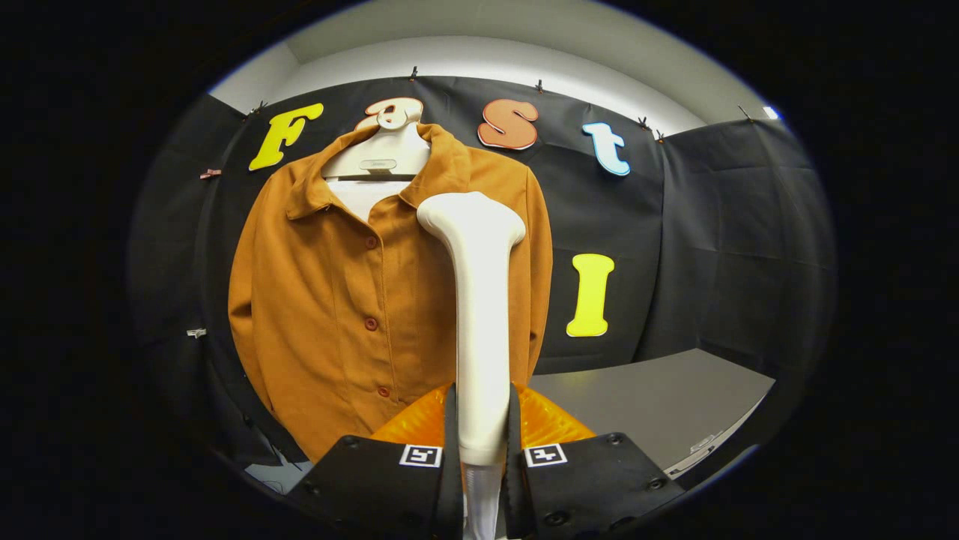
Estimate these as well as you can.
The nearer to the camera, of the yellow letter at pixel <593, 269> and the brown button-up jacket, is the brown button-up jacket.
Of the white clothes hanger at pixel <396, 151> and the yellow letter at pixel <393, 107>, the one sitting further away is the yellow letter.
